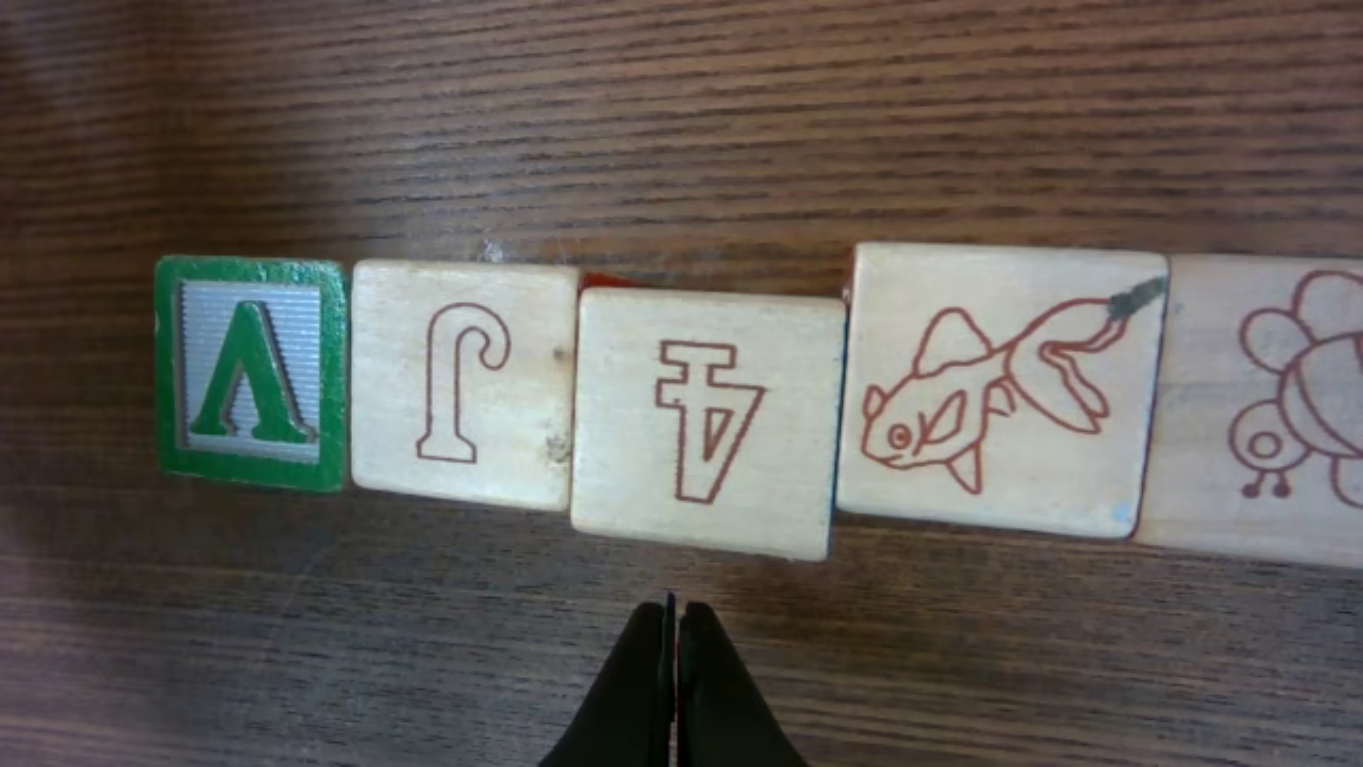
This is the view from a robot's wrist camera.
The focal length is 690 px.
Operator: Pulling the fish cube at <997, 393> to centre it in the picture: is the trailing edge its right or left side?
[A] right
[B] left
Robot: [A]
Operator: A crop window starts centred on the image; to move it farther from the fish cube at <997, 393>, should it slide left or right?
[A] left
[B] right
Robot: [A]
